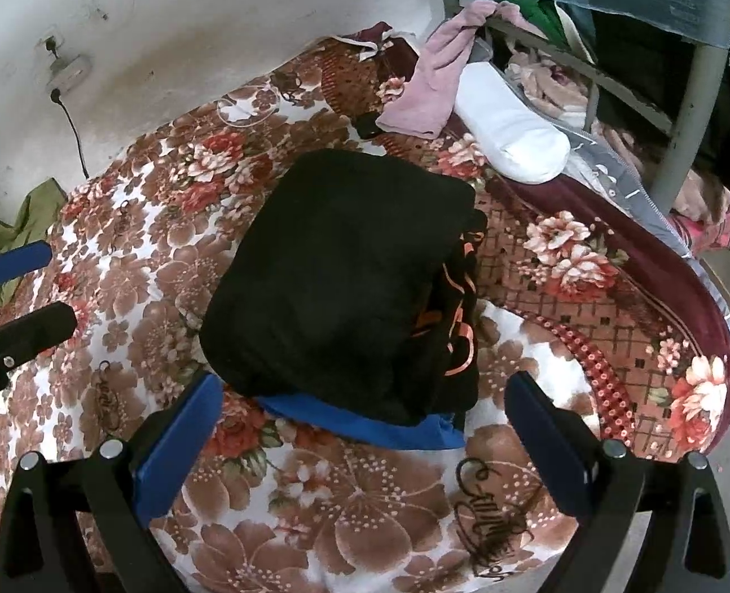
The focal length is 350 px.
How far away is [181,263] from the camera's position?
667 millimetres

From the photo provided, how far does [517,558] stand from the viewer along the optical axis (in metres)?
0.274

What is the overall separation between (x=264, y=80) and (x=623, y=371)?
1.106 m

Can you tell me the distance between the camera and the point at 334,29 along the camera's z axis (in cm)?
81.2

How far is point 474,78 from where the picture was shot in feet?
2.156

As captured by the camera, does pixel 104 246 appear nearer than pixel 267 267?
No

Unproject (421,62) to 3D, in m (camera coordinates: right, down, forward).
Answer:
(0.142, -0.585, 0.720)

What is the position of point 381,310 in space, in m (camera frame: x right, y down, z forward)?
(0.014, 0.012, 0.295)

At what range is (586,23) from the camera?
0.493m

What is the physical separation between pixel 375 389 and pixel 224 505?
31.5 centimetres

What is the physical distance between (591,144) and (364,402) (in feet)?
2.030

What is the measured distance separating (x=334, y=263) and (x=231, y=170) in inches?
25.56

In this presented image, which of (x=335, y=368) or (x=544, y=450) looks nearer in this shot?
(x=544, y=450)

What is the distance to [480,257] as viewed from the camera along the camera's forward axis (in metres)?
0.509

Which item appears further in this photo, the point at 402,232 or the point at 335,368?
the point at 402,232

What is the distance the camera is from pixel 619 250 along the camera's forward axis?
39.2 centimetres

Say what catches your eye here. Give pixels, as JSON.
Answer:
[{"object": "blue garment", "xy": [367, 425]}]

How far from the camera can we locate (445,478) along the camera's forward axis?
352 millimetres
